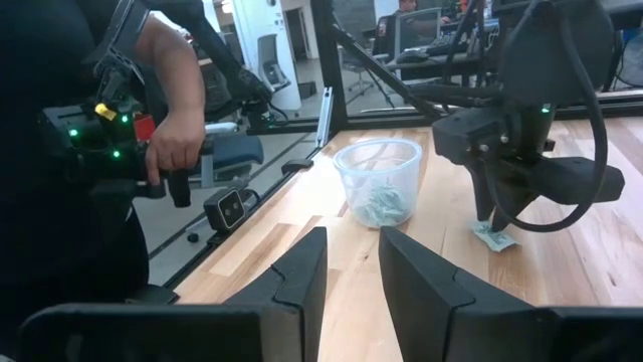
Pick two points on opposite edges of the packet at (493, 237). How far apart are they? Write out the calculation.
Physical size ~ 4.4 cm
Edges: (474, 225), (507, 247)
Size in pixels = sqrt((507 - 474)**2 + (247 - 225)**2) = 40 px
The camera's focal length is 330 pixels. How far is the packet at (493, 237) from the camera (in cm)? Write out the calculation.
Distance from the camera = focal length * physical size / size in pixels = 330 * 4.4 / 40 = 36.3 cm
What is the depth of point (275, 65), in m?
4.474
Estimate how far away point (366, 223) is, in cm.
40.4
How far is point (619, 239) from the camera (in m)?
0.310
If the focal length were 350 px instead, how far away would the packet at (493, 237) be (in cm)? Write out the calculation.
Distance from the camera = focal length * physical size / size in pixels = 350 * 4.4 / 40 = 38.5 cm
